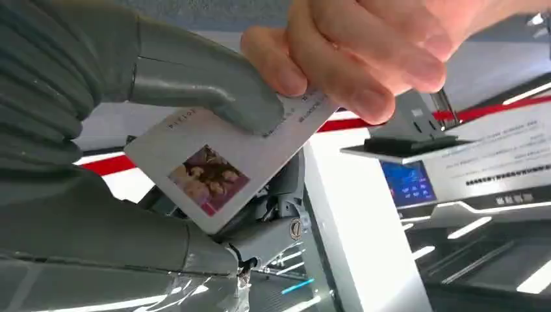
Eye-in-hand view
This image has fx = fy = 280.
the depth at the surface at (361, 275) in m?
2.75 metres
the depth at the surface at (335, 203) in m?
2.94 metres
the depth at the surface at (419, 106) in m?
1.13 metres
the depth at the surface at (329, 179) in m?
3.02 metres
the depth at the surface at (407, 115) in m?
1.08 metres
